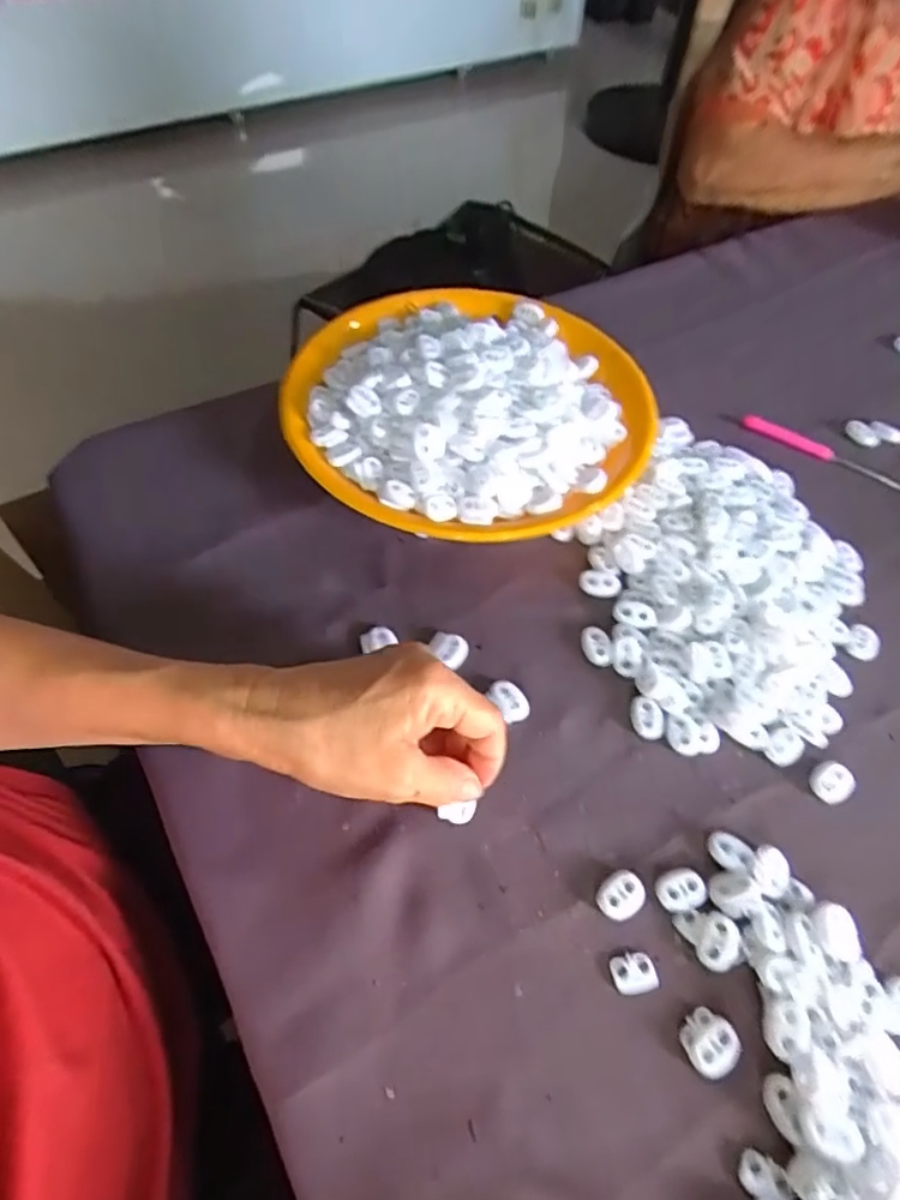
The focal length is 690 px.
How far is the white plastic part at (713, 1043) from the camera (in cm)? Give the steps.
Edges: (687, 1015), (732, 1071)
Actual span ~ 3.0 cm
Apparent span = sqrt((732 - 687)**2 + (1071 - 1015)**2) = 72 px
Distance from the camera = focal length * actual span / apparent span = 690 * 3.0 / 72 = 28.8 cm
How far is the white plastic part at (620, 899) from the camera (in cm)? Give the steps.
Edges: (639, 877), (602, 914)
Actual span ~ 2.4 cm
Apparent span = sqrt((639 - 602)**2 + (914 - 877)**2) = 52 px
Distance from the camera = focal length * actual span / apparent span = 690 * 2.4 / 52 = 31.8 cm
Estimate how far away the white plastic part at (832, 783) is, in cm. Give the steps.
Edges: (808, 783), (856, 783)
Actual span ~ 2.4 cm
Apparent span = 856 - 808 = 48 px
Distance from the camera = focal length * actual span / apparent span = 690 * 2.4 / 48 = 34.5 cm
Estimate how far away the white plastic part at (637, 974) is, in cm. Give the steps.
Edges: (609, 974), (657, 974)
Actual span ~ 2.1 cm
Apparent span = 657 - 609 = 48 px
Distance from the camera = focal length * actual span / apparent span = 690 * 2.1 / 48 = 30.2 cm
